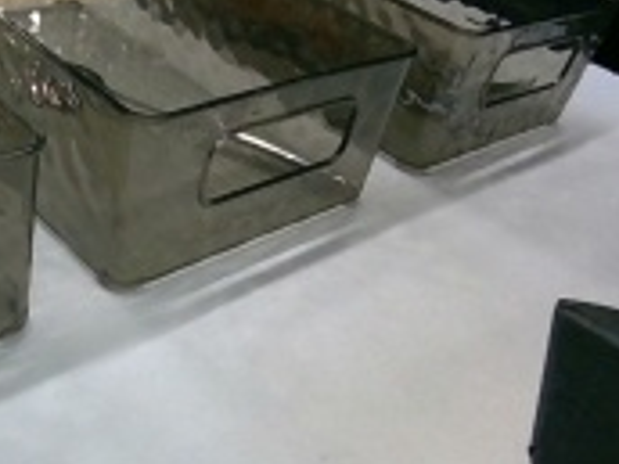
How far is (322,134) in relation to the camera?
1.298ft

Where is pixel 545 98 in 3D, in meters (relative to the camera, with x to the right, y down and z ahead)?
(0.129, -0.074, 0.484)

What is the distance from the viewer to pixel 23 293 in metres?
0.249

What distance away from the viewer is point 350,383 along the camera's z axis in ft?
0.941

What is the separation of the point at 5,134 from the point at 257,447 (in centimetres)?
12.9

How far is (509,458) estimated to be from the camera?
0.277 meters

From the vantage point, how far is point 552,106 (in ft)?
1.640

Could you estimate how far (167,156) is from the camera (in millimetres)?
265

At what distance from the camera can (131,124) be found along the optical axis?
247 mm

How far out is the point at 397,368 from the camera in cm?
30.0

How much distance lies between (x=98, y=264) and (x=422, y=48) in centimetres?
19.9

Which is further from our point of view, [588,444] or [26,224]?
[26,224]

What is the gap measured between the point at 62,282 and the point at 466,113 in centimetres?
23.0

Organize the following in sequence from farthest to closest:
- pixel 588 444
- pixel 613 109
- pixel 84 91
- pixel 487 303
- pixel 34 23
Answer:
pixel 613 109 → pixel 34 23 → pixel 487 303 → pixel 84 91 → pixel 588 444

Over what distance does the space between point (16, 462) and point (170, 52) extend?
0.297 m

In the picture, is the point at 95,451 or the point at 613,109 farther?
the point at 613,109

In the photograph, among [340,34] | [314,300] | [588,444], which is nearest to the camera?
[588,444]

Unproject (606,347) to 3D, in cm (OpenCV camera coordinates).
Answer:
(3.2, 1.3, 9.3)

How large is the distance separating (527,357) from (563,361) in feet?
0.772

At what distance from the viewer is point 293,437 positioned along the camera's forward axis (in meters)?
0.258

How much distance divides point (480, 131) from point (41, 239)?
250 millimetres

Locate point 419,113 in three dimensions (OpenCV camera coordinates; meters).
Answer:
(0.052, -0.058, 0.413)
